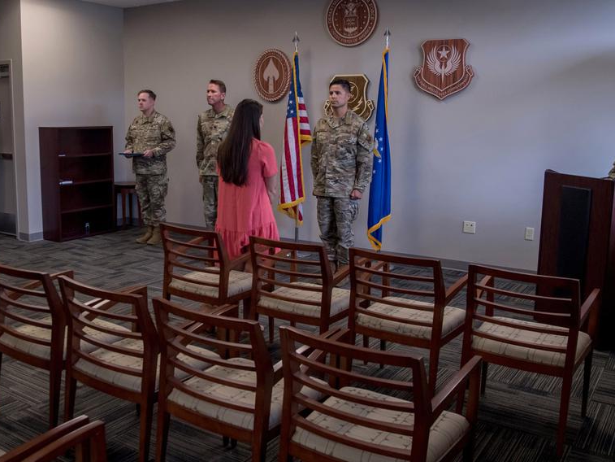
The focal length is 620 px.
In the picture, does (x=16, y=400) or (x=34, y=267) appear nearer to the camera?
(x=16, y=400)

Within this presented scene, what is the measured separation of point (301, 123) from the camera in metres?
6.12

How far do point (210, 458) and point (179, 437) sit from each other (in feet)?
0.77

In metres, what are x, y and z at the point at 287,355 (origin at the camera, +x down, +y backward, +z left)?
(0.38, -1.90, 0.06)

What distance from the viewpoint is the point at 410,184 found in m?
6.18

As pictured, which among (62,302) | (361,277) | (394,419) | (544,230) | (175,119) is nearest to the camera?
(394,419)

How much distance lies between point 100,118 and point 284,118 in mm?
2513

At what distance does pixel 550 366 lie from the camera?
260cm

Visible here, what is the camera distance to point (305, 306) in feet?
10.5

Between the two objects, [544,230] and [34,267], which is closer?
[544,230]

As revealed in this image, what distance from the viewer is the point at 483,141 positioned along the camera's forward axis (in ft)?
18.9

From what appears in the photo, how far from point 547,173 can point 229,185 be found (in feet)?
6.65

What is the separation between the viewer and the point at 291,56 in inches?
263

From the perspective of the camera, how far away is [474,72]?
18.8 feet

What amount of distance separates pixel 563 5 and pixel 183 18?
431cm

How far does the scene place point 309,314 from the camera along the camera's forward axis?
3.17 meters

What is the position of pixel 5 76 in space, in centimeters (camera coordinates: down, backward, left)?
(-174, -700, 341)

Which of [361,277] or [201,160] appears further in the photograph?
[201,160]

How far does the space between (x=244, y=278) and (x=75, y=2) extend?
17.3ft

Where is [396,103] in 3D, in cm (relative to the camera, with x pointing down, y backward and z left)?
(-126, -615, -89)

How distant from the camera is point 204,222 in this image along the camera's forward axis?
771cm

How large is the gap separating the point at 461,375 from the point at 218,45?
19.7 feet

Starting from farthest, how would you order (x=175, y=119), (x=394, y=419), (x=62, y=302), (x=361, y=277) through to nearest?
(x=175, y=119) → (x=361, y=277) → (x=62, y=302) → (x=394, y=419)
